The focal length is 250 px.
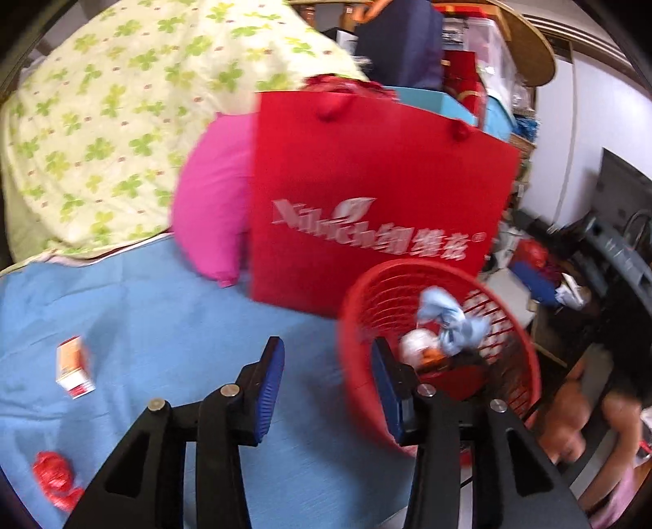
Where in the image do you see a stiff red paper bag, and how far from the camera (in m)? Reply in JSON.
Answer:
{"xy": [367, 195], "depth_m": 0.252}

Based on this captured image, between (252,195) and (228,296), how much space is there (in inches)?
8.56

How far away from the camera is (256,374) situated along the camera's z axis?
9.0 centimetres

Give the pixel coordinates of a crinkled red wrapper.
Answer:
(55, 482)

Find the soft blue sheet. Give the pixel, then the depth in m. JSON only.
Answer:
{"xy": [163, 326], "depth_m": 0.360}

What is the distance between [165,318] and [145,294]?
106mm

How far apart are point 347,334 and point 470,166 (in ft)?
0.72

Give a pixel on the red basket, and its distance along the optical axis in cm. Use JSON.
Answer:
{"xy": [355, 366], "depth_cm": 17.8}

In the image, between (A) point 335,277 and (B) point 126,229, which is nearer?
(A) point 335,277

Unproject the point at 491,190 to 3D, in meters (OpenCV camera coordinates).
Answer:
(0.199, -0.105, 0.237)

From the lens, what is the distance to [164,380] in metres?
0.28

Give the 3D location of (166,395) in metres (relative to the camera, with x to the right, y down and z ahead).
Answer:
(-0.215, 0.158, 0.262)

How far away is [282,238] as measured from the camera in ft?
1.04

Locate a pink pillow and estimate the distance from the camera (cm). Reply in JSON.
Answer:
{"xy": [212, 204], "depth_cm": 41.8}

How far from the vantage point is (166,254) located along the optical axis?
1.811ft

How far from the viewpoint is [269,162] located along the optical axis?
26.4cm

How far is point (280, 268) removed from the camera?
1.148 feet

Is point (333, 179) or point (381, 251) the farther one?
point (381, 251)

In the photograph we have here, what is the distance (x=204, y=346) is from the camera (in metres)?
0.34

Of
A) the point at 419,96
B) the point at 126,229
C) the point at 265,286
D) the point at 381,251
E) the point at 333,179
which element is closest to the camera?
the point at 333,179

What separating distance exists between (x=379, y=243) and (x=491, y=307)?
168mm

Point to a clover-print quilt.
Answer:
(102, 122)

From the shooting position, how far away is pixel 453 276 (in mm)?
292
